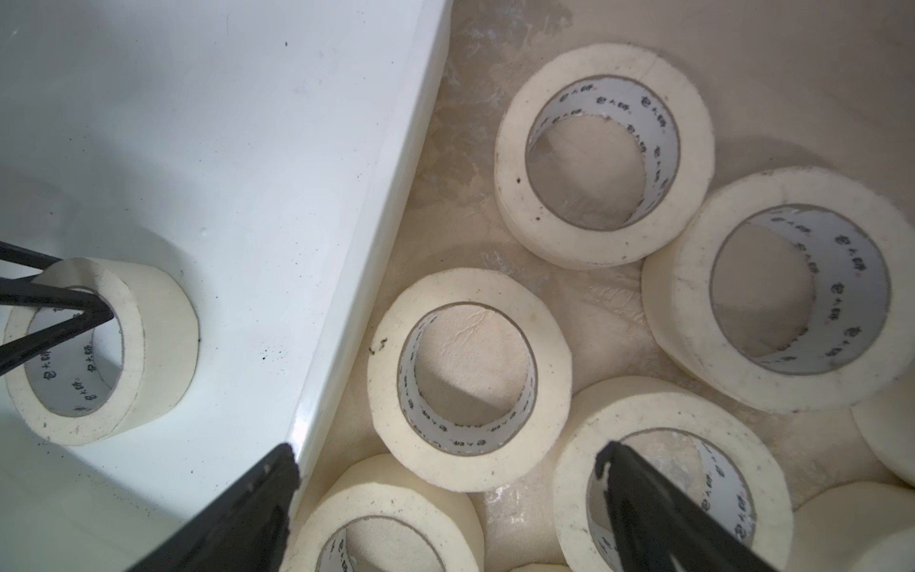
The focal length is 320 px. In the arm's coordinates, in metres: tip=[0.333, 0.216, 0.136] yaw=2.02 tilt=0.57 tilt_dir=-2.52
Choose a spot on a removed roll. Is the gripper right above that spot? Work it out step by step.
Removed roll: at (617, 82)
Where the gripper would land: (474, 382)
Offset right in the picture ≈ 0.082 m
Offset up in the picture ≈ 0.164 m
Picture right, in the arm's axes = (cos(yaw), sin(yaw)) = (cos(2.02), sin(2.02)) = (-0.434, 0.901)
Picture up, in the arm's axes = (-sin(yaw), cos(yaw)) = (-0.901, -0.434)
Move = offset right * picture right + offset up * picture up = 0.082 * (-0.434, 0.901) + 0.164 * (-0.901, -0.434) = (-0.183, 0.003) m
New position = tip + move = (0.333, 0.216) + (-0.183, 0.003) = (0.150, 0.219) m
Length of the move = sqrt((-0.183)^2 + 0.003^2) = 0.183 m
Lined up (within 0.02 m)? 0.183 >= 0.02, so no
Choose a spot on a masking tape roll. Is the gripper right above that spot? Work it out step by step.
Masking tape roll: at (87, 386)
Where the gripper would land: (474, 382)
Offset right in the picture ≈ -0.293 m
Offset up in the picture ≈ -0.010 m
Picture right, in the arm's axes = (cos(yaw), sin(yaw)) = (cos(2.02), sin(2.02)) = (-0.434, 0.901)
Picture up, in the arm's axes = (-sin(yaw), cos(yaw)) = (-0.901, -0.434)
Move = offset right * picture right + offset up * picture up = -0.293 * (-0.434, 0.901) + (-0.010) * (-0.901, -0.434) = (0.136, -0.260) m
New position = tip + move = (0.333, 0.216) + (0.136, -0.260) = (0.469, -0.044) m
Length of the move = sqrt(0.136^2 + (-0.260)^2) = 0.293 m
Lined up (within 0.02 m)? 0.293 >= 0.02, so no
